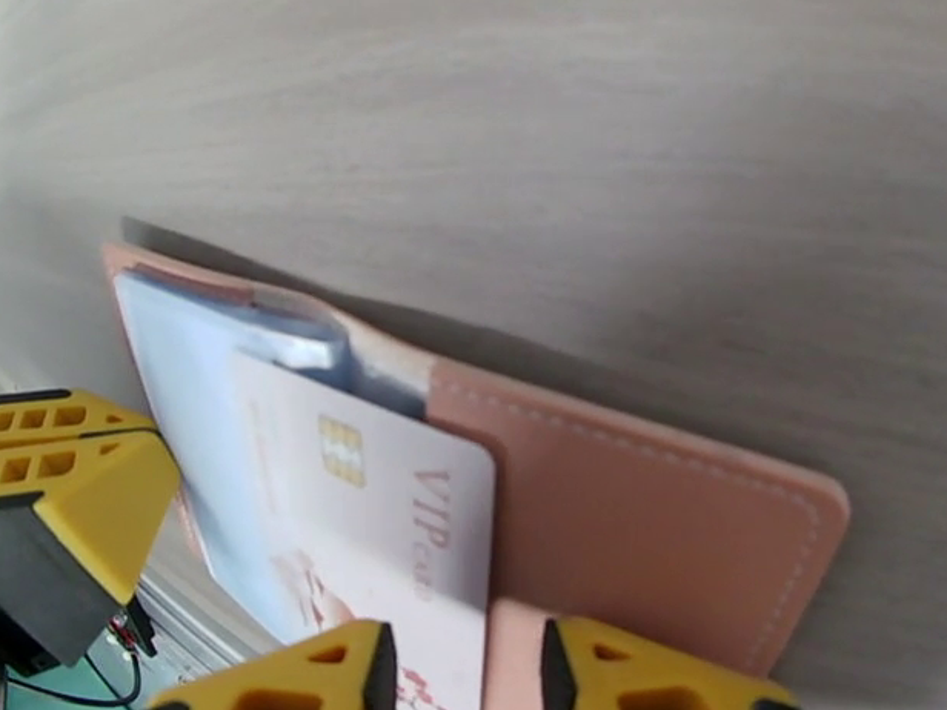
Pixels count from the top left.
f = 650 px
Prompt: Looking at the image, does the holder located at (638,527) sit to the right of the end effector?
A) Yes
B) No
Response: A

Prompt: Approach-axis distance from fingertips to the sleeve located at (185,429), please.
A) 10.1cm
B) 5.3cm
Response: B

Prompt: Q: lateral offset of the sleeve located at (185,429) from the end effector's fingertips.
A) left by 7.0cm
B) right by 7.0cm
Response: A

